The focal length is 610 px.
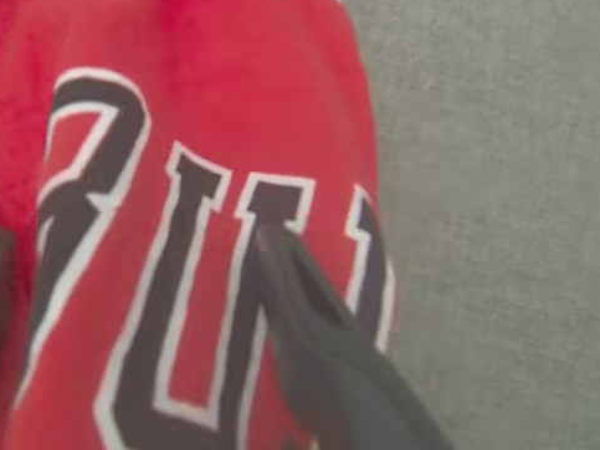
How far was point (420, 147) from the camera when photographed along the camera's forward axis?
18.3cm

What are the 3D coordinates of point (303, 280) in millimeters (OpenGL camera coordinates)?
(0, -8, -93)

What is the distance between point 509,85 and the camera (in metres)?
0.197

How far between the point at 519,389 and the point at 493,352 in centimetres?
1.0

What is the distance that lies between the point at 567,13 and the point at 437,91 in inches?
2.20

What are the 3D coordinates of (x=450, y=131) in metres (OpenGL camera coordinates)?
(0.042, 0.027, -0.187)

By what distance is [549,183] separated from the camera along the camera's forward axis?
187 millimetres

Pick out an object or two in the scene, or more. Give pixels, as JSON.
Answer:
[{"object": "garment", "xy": [136, 22]}]

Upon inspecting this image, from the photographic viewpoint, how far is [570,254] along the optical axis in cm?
18.1

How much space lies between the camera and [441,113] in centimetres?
18.9

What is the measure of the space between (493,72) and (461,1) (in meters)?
0.027

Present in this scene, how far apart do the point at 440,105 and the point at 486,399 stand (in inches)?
3.24

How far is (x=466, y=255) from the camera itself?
175mm

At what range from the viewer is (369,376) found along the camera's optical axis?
3.11 inches

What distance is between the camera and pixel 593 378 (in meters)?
0.171
